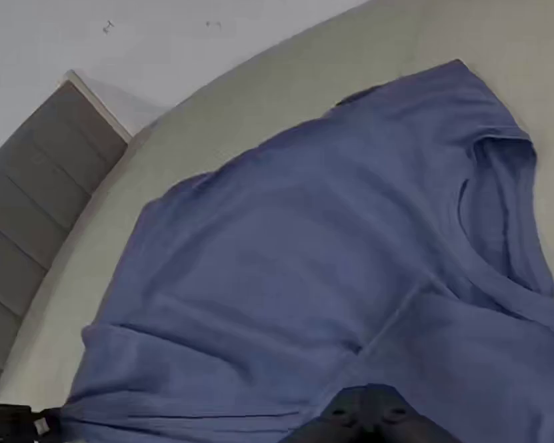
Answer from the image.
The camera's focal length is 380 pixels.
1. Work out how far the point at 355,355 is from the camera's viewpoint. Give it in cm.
27.3
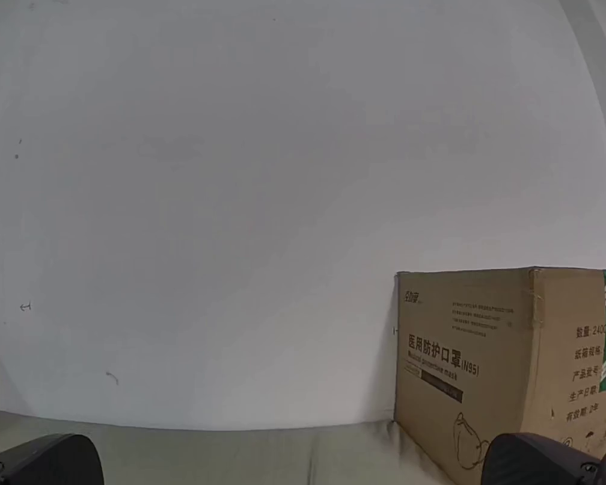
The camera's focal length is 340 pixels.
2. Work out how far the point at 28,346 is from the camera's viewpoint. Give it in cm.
88.0
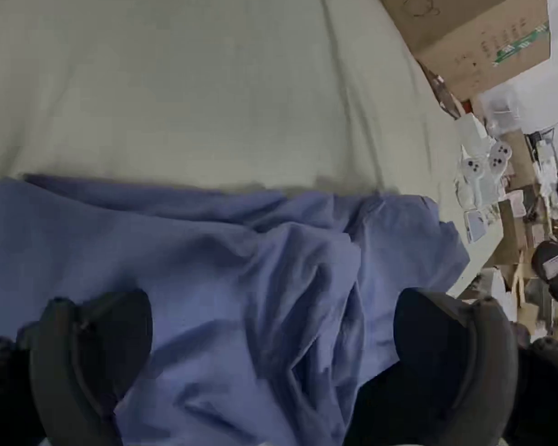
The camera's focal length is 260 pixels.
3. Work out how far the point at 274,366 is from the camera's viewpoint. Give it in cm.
15.6
